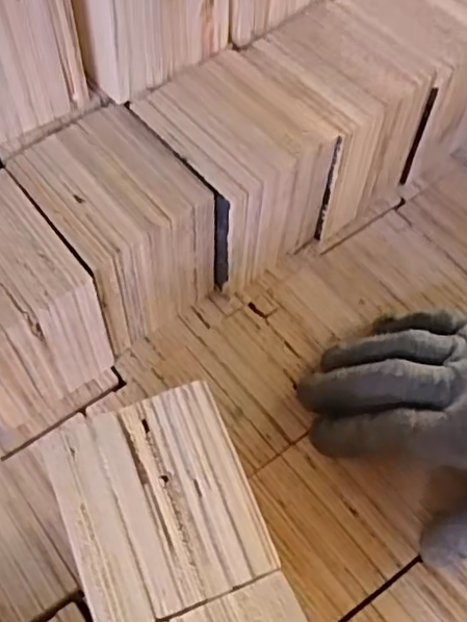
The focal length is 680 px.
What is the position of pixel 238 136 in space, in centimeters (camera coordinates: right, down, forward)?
(0.2, -9.3, 38.7)

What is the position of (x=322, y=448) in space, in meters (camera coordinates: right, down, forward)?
(0.050, 0.078, 0.380)

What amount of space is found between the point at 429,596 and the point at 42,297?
24.8cm

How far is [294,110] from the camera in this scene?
0.402 m

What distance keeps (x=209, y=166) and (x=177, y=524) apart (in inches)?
7.65

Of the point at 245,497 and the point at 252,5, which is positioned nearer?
the point at 245,497

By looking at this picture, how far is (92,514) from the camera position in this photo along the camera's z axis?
0.880 feet

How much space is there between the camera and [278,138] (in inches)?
15.35

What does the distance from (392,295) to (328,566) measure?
0.181 meters

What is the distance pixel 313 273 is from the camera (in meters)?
0.454

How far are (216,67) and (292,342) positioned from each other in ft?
0.548

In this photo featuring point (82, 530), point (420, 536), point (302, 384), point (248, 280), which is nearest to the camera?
point (82, 530)

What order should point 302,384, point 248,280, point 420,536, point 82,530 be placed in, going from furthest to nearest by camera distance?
1. point 248,280
2. point 302,384
3. point 420,536
4. point 82,530

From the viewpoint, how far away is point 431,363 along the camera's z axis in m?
0.380

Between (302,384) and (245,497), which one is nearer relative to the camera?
(245,497)

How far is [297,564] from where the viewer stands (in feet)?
1.142

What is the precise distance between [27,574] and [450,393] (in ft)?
0.800

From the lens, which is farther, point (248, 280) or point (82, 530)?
point (248, 280)

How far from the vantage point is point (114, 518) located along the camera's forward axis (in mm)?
267

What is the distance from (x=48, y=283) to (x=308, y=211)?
0.174 meters

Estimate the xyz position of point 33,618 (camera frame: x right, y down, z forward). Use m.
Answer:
(-0.104, 0.159, 0.329)

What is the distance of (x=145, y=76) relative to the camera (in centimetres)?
39.4

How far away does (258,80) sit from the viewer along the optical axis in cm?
41.4
